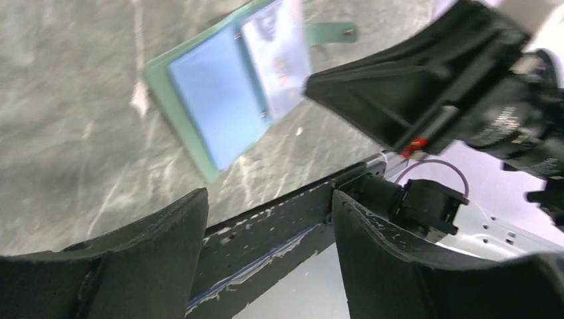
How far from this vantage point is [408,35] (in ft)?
1.60

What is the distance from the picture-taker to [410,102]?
19.8 centimetres

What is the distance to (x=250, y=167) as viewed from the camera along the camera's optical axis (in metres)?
0.27

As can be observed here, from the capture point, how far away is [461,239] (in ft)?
1.24

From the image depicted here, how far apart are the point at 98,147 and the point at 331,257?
403mm

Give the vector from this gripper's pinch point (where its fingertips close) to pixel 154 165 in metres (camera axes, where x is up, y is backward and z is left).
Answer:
(0.015, -0.047, 0.081)

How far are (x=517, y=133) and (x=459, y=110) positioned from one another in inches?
1.85

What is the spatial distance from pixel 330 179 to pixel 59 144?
1.071 ft

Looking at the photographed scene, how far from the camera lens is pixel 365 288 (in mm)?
89

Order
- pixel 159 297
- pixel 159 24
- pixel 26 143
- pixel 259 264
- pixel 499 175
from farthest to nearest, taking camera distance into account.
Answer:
pixel 499 175
pixel 259 264
pixel 159 24
pixel 26 143
pixel 159 297

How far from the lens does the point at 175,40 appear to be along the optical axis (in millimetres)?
183

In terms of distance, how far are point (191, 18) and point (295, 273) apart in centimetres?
34.4

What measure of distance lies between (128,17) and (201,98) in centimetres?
6.2

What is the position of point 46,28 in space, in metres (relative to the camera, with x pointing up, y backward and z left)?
(0.063, -0.134, 0.111)

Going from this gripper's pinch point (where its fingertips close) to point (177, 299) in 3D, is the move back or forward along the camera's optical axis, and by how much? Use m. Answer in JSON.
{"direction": "back", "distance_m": 0.045}

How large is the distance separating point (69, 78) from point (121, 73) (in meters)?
0.03

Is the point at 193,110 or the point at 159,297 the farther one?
the point at 193,110

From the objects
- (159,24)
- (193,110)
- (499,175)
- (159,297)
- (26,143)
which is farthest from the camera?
(499,175)

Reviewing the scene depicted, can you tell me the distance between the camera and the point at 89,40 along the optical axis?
148mm

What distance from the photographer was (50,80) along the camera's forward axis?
141 mm

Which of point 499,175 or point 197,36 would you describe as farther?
point 499,175

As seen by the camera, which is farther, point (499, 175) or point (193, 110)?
point (499, 175)

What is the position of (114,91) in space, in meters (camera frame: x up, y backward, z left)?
(0.040, -0.164, 0.096)

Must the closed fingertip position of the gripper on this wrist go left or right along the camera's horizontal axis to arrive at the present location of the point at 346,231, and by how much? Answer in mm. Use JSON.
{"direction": "right", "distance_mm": 32}

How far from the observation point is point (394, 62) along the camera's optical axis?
19.1 cm

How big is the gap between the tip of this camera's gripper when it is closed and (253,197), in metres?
0.14

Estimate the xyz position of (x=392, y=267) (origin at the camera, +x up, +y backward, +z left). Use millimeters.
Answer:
(-25, -68, -27)
